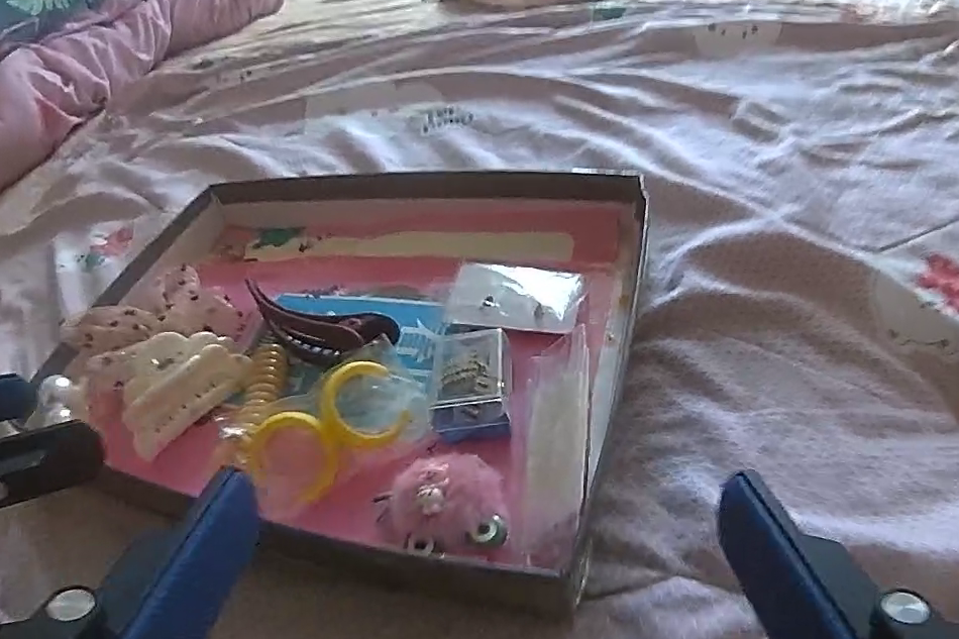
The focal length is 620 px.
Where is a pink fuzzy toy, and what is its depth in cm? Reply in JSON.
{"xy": [444, 497], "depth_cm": 20.3}
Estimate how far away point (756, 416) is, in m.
0.234
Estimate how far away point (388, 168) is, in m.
0.451
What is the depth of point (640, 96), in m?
0.474
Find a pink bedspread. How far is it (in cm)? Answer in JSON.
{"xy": [24, 114], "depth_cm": 69.4}
